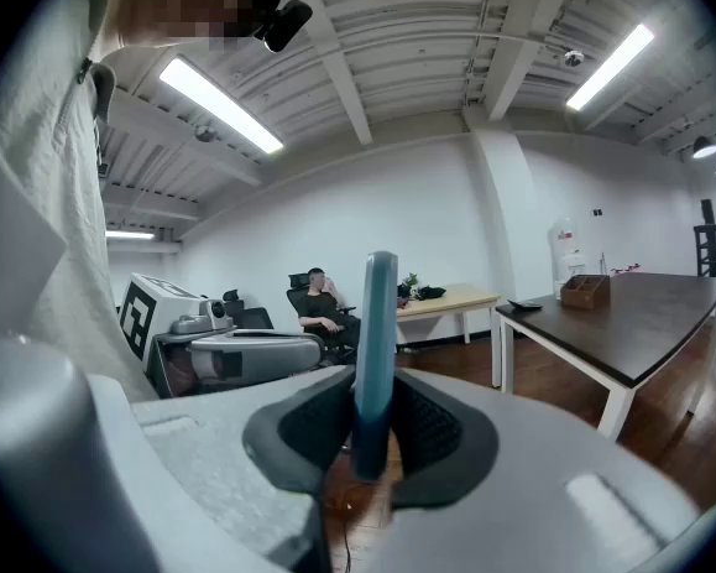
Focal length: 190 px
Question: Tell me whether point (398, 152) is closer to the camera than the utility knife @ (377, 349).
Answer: nope

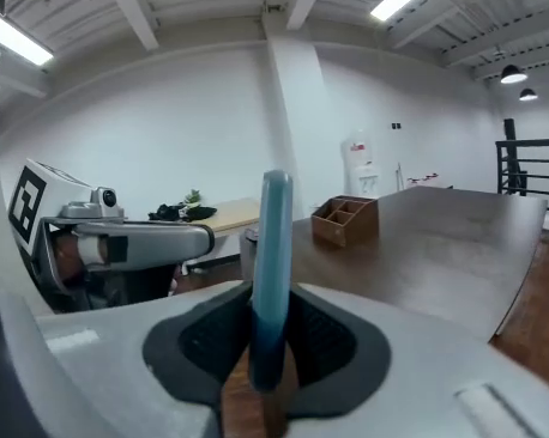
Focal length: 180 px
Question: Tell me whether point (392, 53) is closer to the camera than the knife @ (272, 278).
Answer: nope

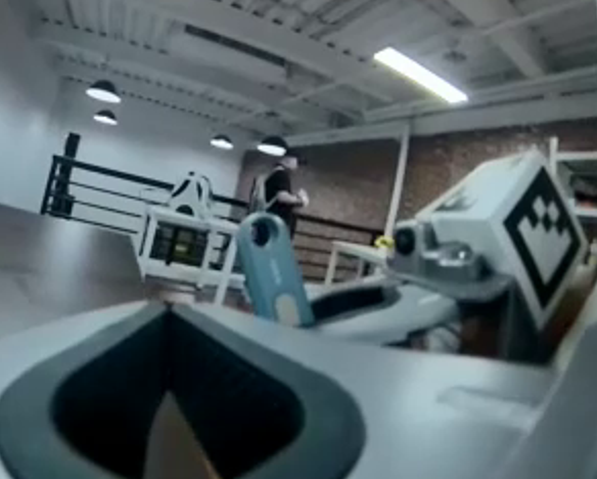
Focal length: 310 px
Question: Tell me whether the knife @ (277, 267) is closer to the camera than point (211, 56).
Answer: yep

